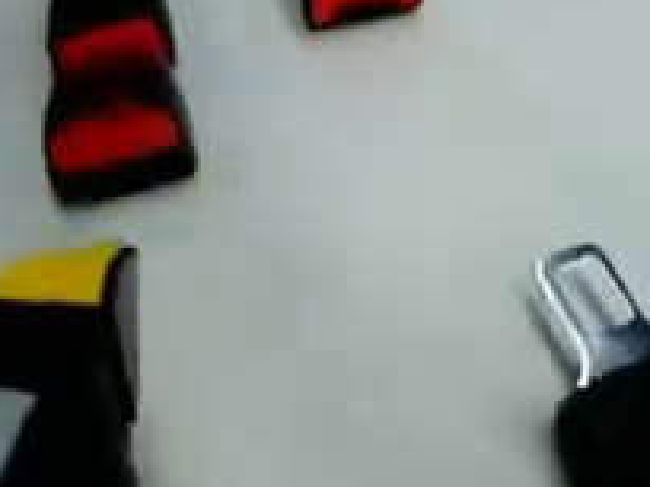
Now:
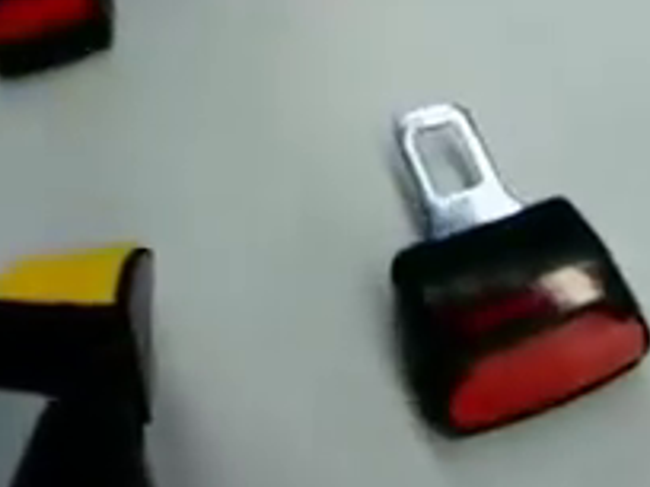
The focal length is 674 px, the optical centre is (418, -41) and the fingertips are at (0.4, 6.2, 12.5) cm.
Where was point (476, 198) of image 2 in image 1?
[622, 336]
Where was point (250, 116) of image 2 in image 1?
[369, 259]
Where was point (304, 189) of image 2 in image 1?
[443, 336]
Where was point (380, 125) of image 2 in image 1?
[515, 271]
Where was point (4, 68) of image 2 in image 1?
[71, 195]
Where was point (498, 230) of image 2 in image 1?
out of view
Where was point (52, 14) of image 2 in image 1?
[131, 142]
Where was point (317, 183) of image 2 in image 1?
[455, 329]
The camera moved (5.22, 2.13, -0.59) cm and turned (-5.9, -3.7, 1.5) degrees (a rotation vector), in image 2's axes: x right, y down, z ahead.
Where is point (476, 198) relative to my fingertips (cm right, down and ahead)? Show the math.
Same point in image 1: (622, 336)
Lens distortion: too large to triangulate
Depth ≈ 17.0 cm
Right of the camera ≈ 1.5 cm
Down from the camera ≈ 6.3 cm
Offset = (right, down, depth) - fingertips = (1.5, 6.3, 17.0) - (0.4, 6.2, 12.5) = (1.1, 0.1, 4.5) cm
Between the fingers? no
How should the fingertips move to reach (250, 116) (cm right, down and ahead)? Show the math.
Same point in image 1: (369, 259)
Lens distortion: large, but it has little effect on this depth
With the camera's turn undone = (369, 259) rotated by (5.9, 3.7, -1.5) degrees = (420, 179)
Parallax in x = 420 - 250 = 170 px
Pixels from centre = 420 - 418 = 2 px
Depth = (focal length * move right - pixels from centre * move ahead) / parallax = (674 * 5.22 - 2 * (-0.59)) / 170 = (3518.28 - (-1.18)) / 170 = 3519.46 / 170 = 20.7 cm
Right of the camera ≈ -5.4 cm
Down from the camera ≈ 5.0 cm
Offset = (right, down, depth) - fingertips = (-5.4, 5.0, 20.7) - (0.4, 6.2, 12.5) = (-5.8, -1.2, 8.2) cm
Between the fingers? no
